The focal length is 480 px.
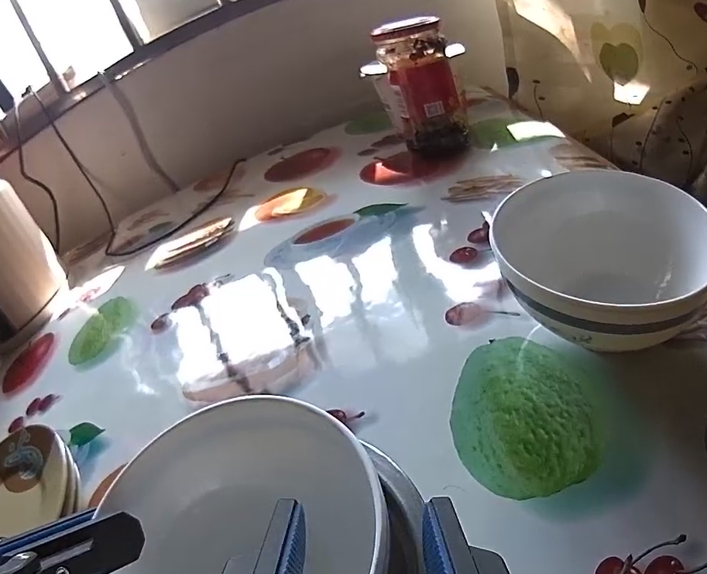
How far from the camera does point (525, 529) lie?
157 millimetres

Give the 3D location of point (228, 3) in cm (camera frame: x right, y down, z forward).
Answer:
(-16.8, -40.4, 56.4)

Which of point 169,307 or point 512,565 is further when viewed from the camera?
point 169,307

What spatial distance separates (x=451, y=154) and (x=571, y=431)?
1.053 feet

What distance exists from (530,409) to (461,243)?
146 mm

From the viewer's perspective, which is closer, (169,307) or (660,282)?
(660,282)

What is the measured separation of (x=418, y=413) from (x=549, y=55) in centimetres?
49.0

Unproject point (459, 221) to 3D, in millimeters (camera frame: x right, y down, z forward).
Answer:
(77, -50, 342)

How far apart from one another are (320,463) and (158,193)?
0.662m

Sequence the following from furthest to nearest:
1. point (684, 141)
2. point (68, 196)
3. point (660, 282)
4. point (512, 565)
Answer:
point (68, 196) > point (684, 141) > point (660, 282) > point (512, 565)

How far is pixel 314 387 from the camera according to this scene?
10.03 inches

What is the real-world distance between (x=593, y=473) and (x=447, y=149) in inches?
13.52

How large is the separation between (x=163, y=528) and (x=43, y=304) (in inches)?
18.09

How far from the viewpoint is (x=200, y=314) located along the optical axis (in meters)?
0.357

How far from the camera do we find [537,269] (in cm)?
22.4

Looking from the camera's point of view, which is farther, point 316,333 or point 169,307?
point 169,307

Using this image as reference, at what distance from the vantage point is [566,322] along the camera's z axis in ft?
0.569

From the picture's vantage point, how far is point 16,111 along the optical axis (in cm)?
58.7

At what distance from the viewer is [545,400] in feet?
0.661

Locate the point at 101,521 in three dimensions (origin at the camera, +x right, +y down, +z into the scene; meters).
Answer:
(-0.082, 0.071, 0.123)

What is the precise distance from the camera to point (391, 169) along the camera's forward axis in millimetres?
456

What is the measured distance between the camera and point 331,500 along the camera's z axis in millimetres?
130

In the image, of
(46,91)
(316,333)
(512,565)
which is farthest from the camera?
(46,91)
